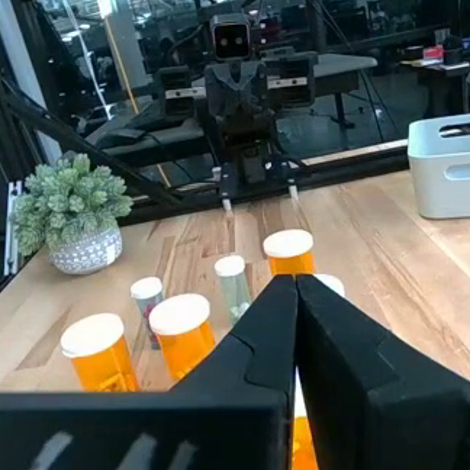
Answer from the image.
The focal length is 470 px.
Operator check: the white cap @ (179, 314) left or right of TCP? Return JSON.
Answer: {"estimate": "left"}
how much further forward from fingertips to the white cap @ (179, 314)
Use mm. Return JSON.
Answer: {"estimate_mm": 207}
